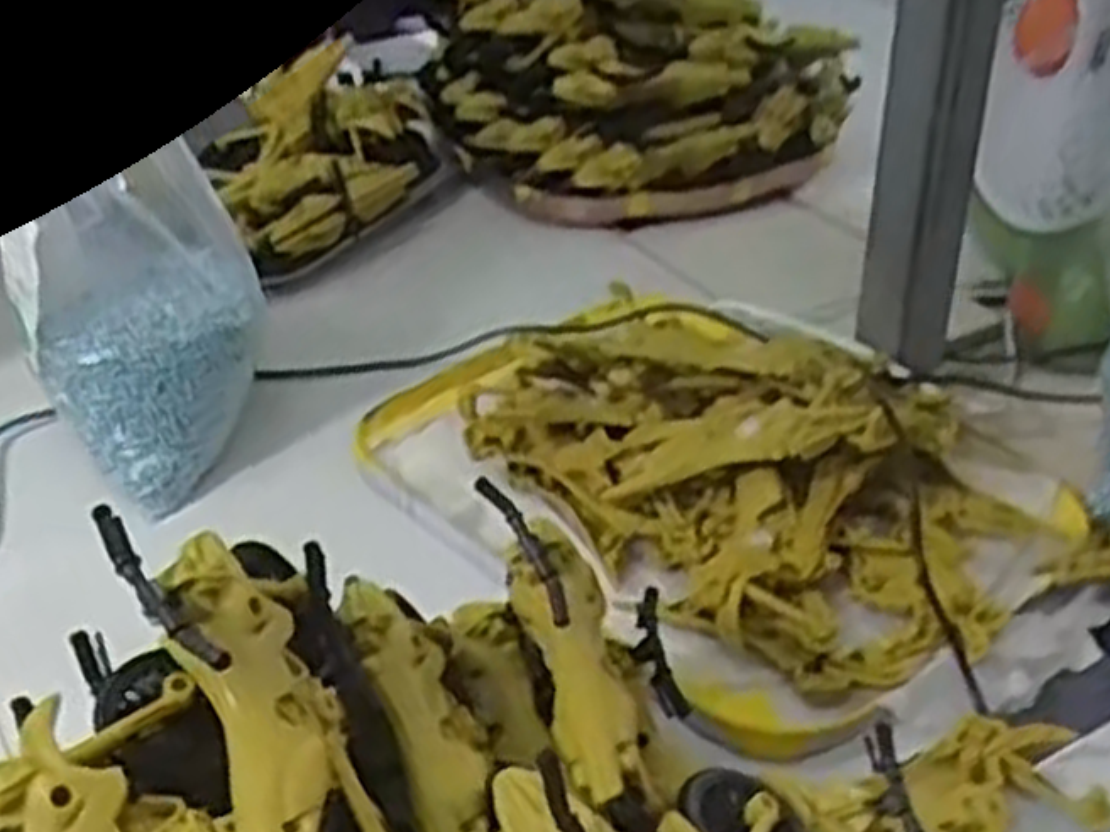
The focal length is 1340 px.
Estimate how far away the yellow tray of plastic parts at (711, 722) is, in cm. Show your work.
Opposite edges: (375, 364), (866, 733)
Real size: about 25.6 cm
Size in the image = sqrt((866 - 375)^2 + (733 - 364)^2) = 614 px
Depth = focal length * real size / size in the image = 1340 * 25.6 / 614 = 55.9 cm
